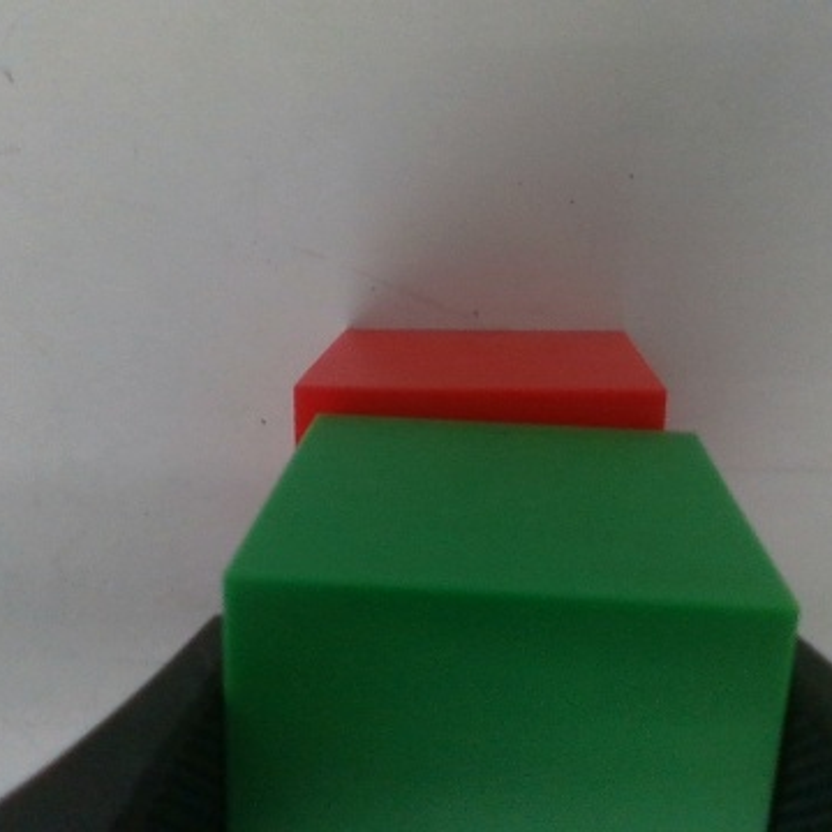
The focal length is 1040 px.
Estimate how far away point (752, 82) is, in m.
0.170
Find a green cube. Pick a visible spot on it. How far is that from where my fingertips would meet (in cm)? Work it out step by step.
Where the fingertips would meet: at (488, 692), depth ≈ 11.9 cm
Green cube: at (509, 625), depth ≈ 9.9 cm
Ahead = object depth − fingertip depth = 9.9 − 11.9 = -2.0 cm
Right of the fingertips ≈ 0.1 cm
Down from the fingertips ≈ -1.2 cm
Straight-line distance = √(ahead² + right² + down²) = √((-2.0)² + 0.1² + (-1.2)²) = 2.3 cm
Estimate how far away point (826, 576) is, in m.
0.193
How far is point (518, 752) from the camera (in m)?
0.102
